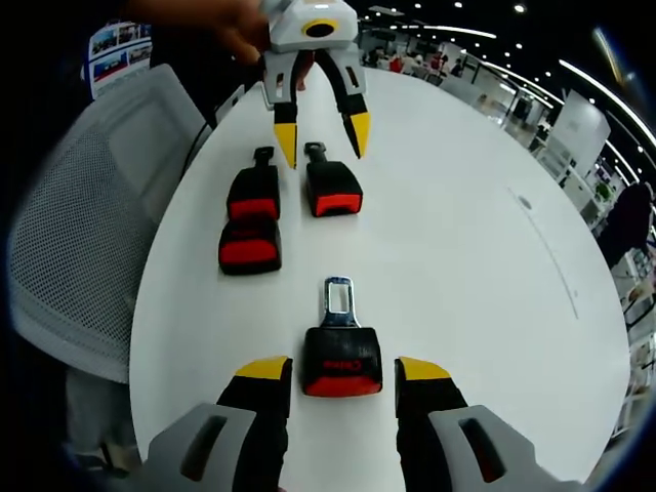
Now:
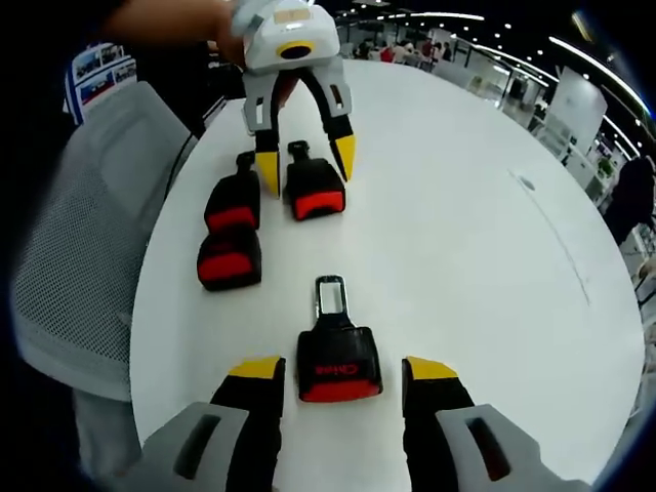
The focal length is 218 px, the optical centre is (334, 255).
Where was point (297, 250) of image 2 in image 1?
[313, 245]
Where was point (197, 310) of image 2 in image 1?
[209, 295]
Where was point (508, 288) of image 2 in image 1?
[502, 296]
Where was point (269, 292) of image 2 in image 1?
[284, 282]
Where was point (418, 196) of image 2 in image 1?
[425, 205]
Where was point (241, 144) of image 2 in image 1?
[258, 137]
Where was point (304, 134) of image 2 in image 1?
[321, 138]
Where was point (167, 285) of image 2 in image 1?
[178, 268]
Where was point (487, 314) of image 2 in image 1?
[482, 317]
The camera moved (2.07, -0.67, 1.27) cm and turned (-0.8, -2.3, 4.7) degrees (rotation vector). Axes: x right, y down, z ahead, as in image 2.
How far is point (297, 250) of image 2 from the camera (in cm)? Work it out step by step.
In image 1: (313, 245)
Lens distortion: small
Corrected for the turn = (313, 245) rotated by (0.8, 2.3, -4.7) degrees = (321, 243)
Shift in x = 321 - 297 = 24 px
Pixels from centre = 321 - 334 = -13 px
Depth = (focal length * move right - pixels from centre * move ahead) / shift = (218 * 2.07 - (-13) * 1.27) / 24 = (451.26 - (-16.51)) / 24 = 467.77 / 24 = 19.5 cm
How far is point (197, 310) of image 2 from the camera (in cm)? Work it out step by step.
In image 1: (209, 295)
Lens distortion: too large to triangulate
Depth by eye: about 16.1 cm
